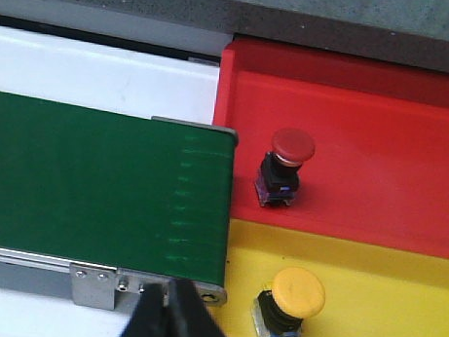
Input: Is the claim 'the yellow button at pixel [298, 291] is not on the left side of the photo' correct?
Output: Yes
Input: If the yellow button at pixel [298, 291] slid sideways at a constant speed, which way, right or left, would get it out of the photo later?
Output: Left
